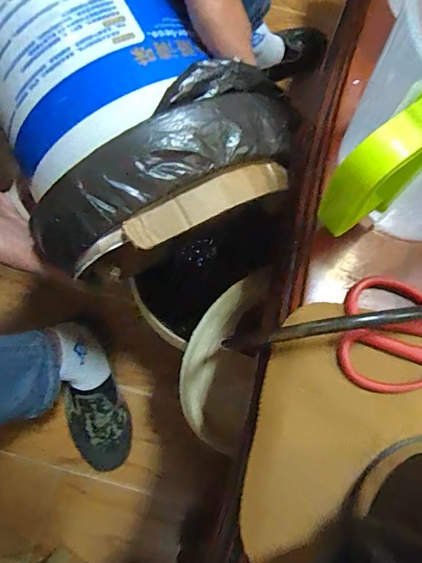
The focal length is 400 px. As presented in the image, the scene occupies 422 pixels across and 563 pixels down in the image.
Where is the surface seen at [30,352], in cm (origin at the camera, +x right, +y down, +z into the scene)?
(-23.4, 9.1, 53.6)

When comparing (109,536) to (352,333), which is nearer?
(352,333)

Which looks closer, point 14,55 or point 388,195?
point 388,195

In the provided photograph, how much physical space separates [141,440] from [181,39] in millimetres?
607

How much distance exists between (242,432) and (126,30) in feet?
1.369

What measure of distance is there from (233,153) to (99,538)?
664mm

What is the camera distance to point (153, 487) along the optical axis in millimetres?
675

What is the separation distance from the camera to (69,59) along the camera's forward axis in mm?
288

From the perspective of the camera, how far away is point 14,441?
0.679 metres

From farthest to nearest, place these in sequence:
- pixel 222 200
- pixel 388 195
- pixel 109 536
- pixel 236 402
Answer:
pixel 109 536
pixel 236 402
pixel 222 200
pixel 388 195

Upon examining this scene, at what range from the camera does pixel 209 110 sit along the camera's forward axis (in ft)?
0.905

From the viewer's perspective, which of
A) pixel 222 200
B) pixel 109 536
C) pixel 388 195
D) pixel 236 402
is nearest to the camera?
pixel 388 195

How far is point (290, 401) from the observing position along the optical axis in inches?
10.78

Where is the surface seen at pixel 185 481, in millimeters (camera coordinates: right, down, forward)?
(-40, 326, 668)

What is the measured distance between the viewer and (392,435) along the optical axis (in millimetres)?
259

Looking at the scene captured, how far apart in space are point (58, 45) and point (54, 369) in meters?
0.412

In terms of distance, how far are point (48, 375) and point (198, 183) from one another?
0.386m

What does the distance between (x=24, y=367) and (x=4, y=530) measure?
35.4 centimetres

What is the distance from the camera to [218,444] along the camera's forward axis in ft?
1.589

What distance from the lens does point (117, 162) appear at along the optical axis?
26.7 centimetres

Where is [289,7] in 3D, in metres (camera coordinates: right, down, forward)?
(0.187, -0.646, 0.895)

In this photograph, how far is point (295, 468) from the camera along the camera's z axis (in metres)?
0.261

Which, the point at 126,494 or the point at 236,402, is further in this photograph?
the point at 126,494
